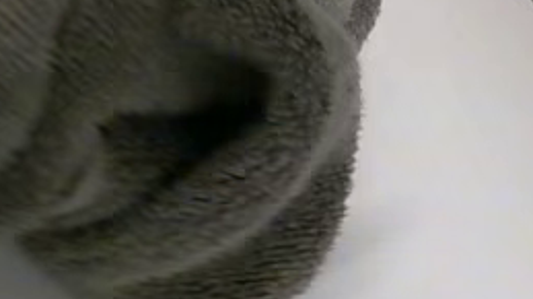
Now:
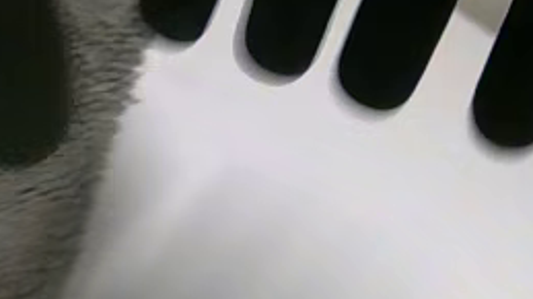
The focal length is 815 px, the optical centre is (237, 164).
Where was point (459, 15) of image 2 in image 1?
out of view
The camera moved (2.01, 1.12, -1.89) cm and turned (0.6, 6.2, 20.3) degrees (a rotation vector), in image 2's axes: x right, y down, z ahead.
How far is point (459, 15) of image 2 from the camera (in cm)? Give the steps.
Match in image 1: out of view, so can't triangulate
Estimated depth ≈ 66.1 cm
